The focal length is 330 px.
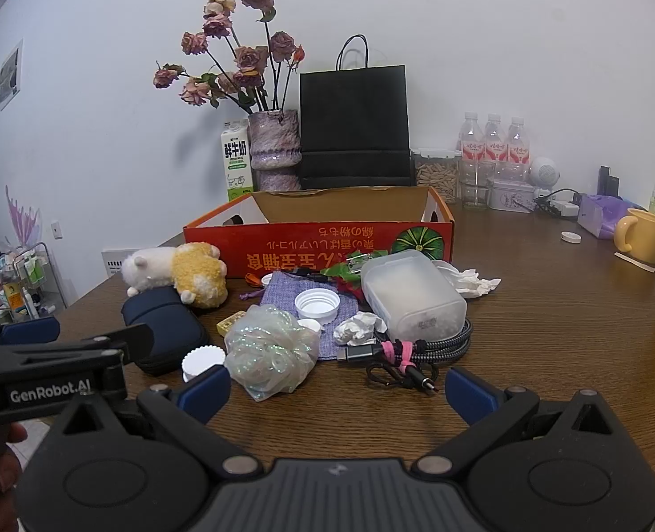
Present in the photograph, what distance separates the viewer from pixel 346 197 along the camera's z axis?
570 millimetres

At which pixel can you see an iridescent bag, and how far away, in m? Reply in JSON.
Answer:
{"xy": [267, 351], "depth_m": 0.203}

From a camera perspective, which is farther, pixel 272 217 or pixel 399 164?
pixel 399 164

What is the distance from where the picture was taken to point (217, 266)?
33.2 cm

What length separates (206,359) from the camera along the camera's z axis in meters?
0.238

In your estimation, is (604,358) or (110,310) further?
(110,310)

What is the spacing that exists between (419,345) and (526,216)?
551 millimetres

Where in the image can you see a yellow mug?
[641,236]

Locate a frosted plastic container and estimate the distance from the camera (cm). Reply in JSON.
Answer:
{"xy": [410, 298], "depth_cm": 25.1}

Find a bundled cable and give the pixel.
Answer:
(419, 351)

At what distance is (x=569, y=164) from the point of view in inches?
26.99

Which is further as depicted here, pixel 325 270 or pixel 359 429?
pixel 325 270

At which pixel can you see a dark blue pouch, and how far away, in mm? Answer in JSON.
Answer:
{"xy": [161, 325], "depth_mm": 268}

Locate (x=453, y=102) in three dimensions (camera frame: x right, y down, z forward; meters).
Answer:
(0.312, -0.419, 0.719)

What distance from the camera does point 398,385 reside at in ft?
0.725

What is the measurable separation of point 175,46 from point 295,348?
1.079 meters

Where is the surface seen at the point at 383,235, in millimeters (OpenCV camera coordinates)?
(60, -33, 351)

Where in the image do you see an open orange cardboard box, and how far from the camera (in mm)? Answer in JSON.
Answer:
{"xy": [294, 245], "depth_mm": 377}

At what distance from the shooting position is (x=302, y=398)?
21.7 centimetres

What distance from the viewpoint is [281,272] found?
14.53 inches

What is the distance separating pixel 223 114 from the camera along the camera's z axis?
0.871m

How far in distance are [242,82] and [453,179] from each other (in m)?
0.521

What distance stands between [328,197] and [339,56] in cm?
45.1
